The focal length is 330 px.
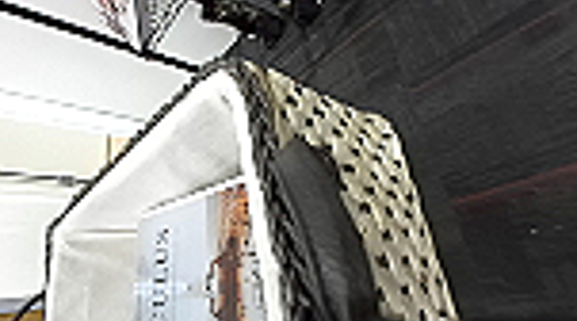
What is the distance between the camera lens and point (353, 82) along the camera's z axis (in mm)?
1092

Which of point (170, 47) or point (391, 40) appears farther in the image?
point (170, 47)

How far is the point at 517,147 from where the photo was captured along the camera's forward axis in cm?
73.4

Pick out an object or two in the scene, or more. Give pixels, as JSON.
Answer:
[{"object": "booklet", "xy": [200, 265]}]

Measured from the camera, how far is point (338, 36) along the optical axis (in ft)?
3.839

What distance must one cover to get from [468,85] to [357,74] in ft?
1.155

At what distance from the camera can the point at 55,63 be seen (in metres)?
1.495

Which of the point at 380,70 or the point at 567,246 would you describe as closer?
the point at 567,246

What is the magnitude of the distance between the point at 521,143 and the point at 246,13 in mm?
804

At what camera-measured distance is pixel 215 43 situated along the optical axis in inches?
62.24

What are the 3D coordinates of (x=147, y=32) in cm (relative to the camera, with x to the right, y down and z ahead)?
(-39.1, -35.5, 91.1)

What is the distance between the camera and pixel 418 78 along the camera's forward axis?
92.6 cm

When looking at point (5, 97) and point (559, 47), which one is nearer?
point (559, 47)

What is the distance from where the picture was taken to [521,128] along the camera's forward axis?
73.3cm

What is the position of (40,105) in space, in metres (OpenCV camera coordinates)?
(-1.262, -0.282, 1.657)

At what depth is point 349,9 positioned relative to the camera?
114.6 cm

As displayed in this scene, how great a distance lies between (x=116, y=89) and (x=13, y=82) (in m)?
0.438

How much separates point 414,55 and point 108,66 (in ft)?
4.587
